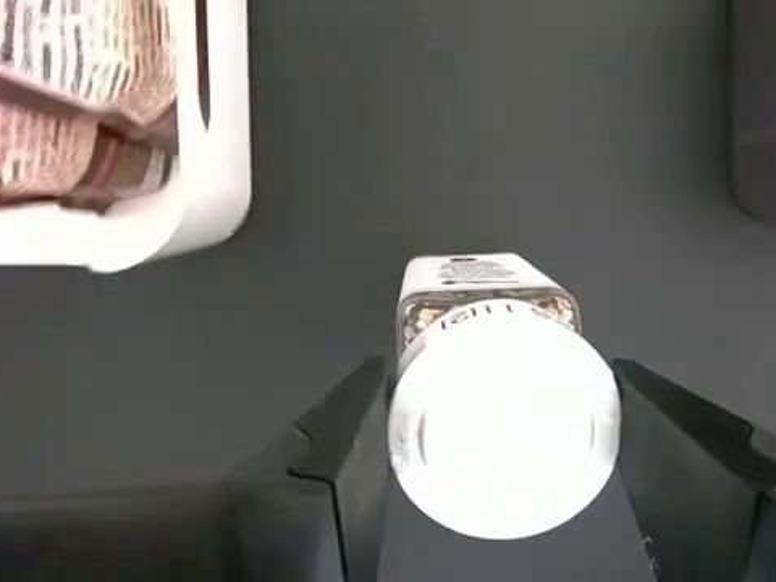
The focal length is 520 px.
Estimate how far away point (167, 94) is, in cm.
14.9
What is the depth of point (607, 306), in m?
0.232
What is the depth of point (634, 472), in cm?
9.5
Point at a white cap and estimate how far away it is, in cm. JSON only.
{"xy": [506, 398], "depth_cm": 9.7}
